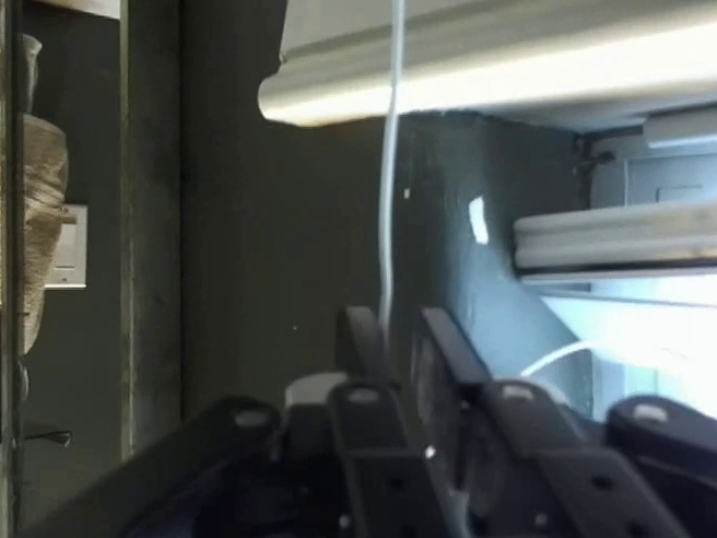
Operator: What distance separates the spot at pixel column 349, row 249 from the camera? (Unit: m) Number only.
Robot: 0.261
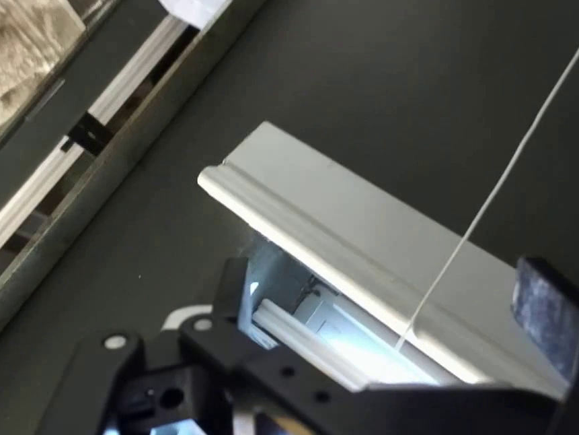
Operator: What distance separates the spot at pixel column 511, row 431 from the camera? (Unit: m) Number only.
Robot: 0.084
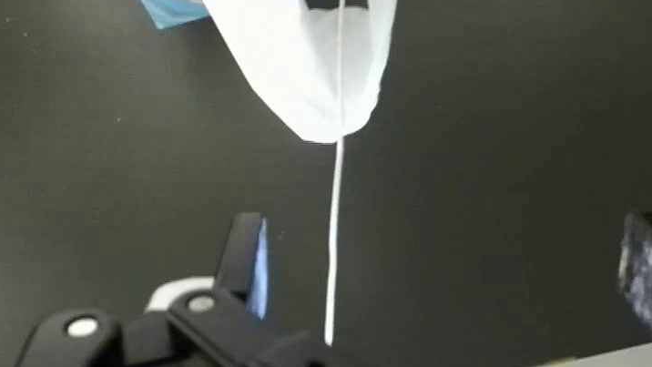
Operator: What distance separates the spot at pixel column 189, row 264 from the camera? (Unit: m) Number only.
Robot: 0.337
